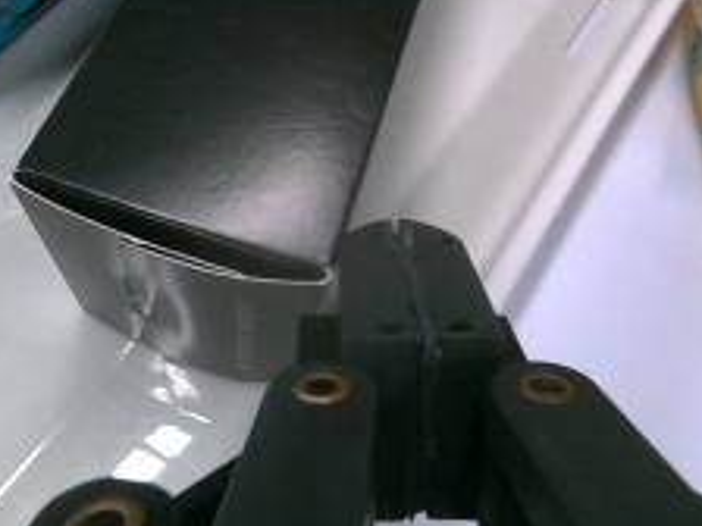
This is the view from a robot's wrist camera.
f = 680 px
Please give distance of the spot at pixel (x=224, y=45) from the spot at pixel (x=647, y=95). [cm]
roughly 13.6 centimetres
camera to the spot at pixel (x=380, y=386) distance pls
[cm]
The spot at pixel (x=380, y=386) sits about 7.8 centimetres away.
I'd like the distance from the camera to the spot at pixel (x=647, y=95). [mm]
196 millimetres or so.
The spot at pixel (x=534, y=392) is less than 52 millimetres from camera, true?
No.
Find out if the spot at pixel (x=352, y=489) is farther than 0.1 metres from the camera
No.
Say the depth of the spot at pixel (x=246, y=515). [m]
Somewhere near 0.057 metres.
